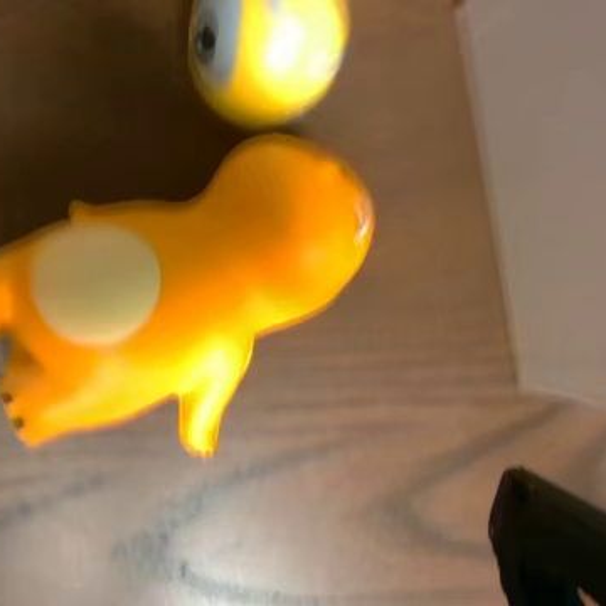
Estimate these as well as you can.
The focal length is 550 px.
> Straight-line distance, gripper fingertips to the orange toy in inches? Use a full sentence.
The separation between the fingertips and the orange toy measures 3.0 inches.
> Straight-line distance, gripper fingertips to the yellow ball in inches? Use a full sentence.
The separation between the fingertips and the yellow ball measures 5.7 inches.
